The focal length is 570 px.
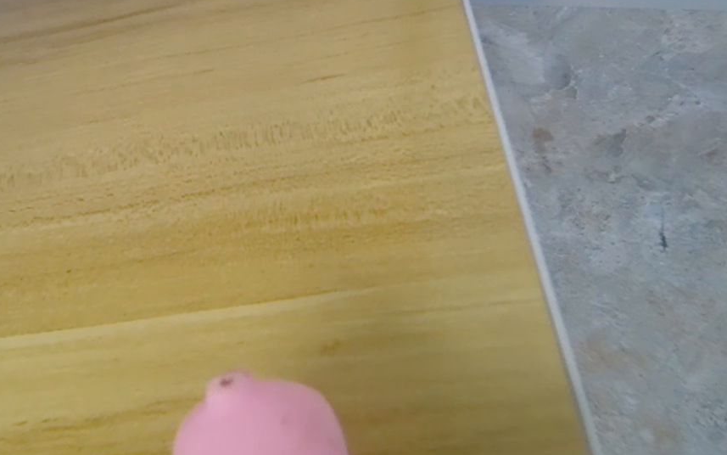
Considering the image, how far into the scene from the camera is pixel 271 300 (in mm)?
133

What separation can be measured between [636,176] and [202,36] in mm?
252

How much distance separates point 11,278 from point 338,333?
0.088 metres

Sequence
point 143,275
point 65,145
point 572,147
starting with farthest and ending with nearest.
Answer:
point 572,147 > point 65,145 > point 143,275

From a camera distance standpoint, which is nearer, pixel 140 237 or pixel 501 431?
pixel 501 431

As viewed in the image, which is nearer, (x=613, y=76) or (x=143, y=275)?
(x=143, y=275)

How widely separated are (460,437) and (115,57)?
14.6 centimetres

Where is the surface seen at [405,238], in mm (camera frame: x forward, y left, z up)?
(137, -9, -2)

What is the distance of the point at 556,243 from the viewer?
316 mm

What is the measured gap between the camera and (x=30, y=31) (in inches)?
7.31

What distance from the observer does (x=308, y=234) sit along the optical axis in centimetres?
14.0

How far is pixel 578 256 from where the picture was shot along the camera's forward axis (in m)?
0.311

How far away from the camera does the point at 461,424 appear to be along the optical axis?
0.385 feet

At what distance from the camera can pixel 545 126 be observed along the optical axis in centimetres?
34.9

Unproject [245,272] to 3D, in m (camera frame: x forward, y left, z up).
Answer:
(0.137, 0.029, -0.010)

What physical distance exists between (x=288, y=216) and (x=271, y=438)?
6.9 centimetres

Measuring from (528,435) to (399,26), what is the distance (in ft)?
0.359

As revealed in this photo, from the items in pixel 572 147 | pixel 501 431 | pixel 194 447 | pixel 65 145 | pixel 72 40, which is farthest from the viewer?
pixel 572 147

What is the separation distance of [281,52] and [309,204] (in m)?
0.052

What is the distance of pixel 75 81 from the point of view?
0.172 metres

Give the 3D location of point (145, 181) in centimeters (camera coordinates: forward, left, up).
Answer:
(15.2, 6.1, 1.2)

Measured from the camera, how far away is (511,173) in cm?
14.4

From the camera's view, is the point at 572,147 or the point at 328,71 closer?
the point at 328,71
